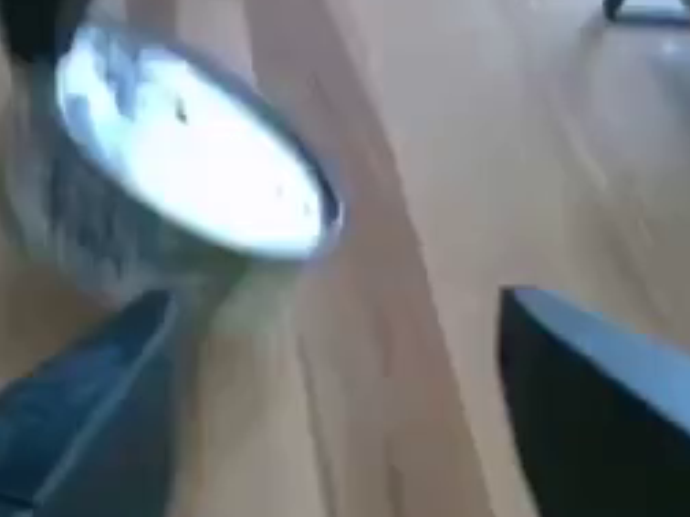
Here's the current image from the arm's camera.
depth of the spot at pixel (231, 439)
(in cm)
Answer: About 23 cm
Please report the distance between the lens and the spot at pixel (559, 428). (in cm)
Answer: About 9 cm
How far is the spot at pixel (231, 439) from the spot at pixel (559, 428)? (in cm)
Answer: About 15 cm
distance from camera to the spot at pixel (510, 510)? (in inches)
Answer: About 9 in
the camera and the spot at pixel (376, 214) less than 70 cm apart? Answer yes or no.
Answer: Yes
